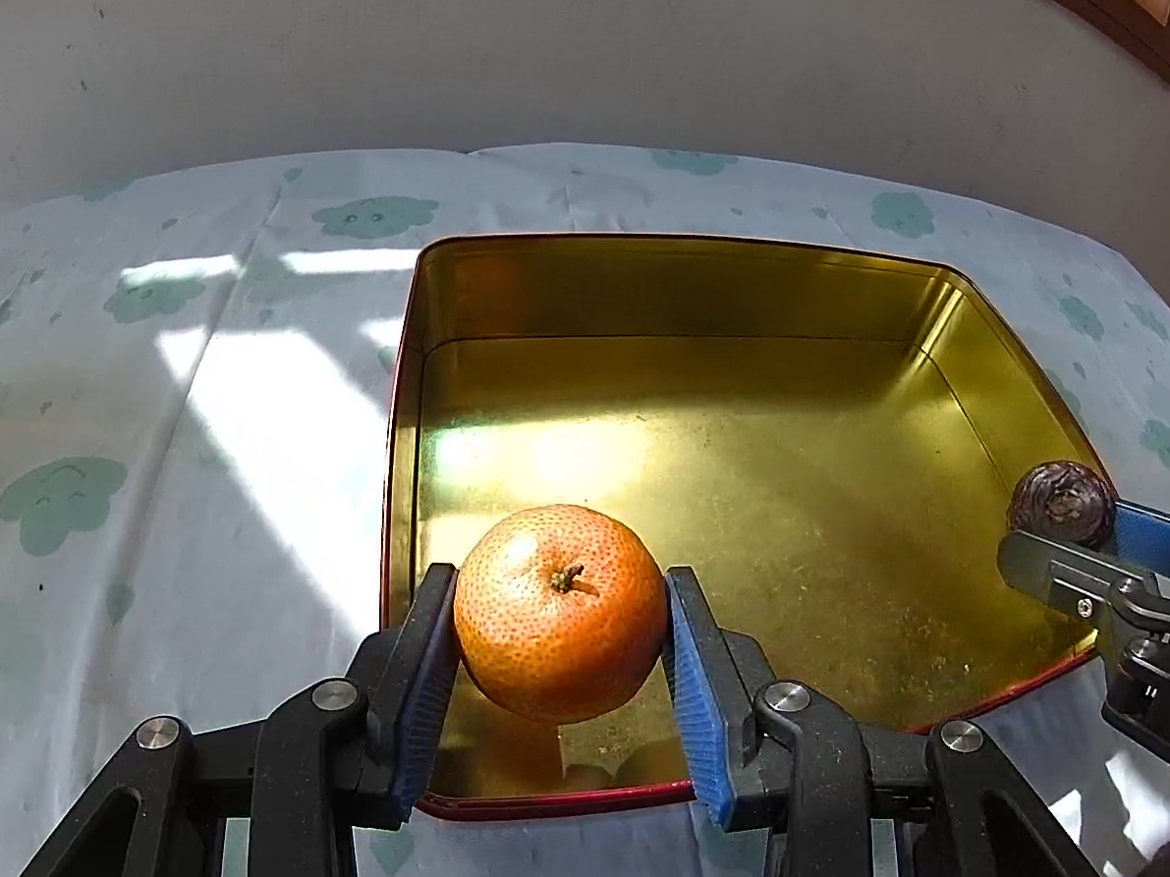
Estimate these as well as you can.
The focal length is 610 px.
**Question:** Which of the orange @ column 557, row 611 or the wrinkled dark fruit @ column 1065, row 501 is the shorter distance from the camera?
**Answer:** The orange.

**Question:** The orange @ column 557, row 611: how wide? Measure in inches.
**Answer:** 1.4 in.

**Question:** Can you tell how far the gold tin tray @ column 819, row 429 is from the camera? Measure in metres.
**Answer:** 0.221 m.

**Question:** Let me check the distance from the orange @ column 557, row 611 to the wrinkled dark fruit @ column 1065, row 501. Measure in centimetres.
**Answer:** 15.5 cm.

